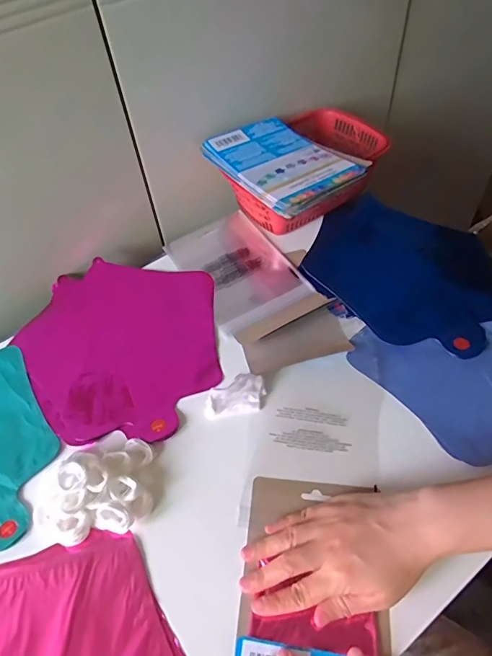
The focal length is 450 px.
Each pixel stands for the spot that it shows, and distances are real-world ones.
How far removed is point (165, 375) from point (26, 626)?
0.246m

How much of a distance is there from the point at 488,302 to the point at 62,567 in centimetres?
52.6

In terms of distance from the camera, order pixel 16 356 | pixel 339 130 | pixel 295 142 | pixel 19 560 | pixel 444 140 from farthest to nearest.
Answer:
pixel 444 140 → pixel 339 130 → pixel 295 142 → pixel 16 356 → pixel 19 560

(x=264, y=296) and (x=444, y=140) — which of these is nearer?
(x=264, y=296)

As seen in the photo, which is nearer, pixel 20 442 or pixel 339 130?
pixel 20 442

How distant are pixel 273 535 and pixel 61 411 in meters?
0.254

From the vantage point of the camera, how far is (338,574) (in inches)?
13.18

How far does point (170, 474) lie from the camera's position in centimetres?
42.7

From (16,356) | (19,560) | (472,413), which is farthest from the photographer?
(16,356)

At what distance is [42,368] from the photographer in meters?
0.511

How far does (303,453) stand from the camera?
428 millimetres

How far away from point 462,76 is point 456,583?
0.921 meters

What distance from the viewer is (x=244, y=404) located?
45.9cm

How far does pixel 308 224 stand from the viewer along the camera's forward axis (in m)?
0.630

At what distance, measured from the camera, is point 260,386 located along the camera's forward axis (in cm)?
46.3

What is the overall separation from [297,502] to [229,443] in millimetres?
84

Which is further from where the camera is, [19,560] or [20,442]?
[20,442]

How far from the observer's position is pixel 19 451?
0.450m

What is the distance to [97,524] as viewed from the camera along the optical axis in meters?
0.393

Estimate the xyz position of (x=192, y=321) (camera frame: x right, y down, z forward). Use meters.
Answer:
(-0.063, -0.007, 0.536)

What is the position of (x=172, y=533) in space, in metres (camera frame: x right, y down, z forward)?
(-0.065, 0.182, 0.400)

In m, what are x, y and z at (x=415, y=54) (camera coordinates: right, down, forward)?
(0.318, -0.515, 0.852)

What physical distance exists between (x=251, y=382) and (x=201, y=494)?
117mm
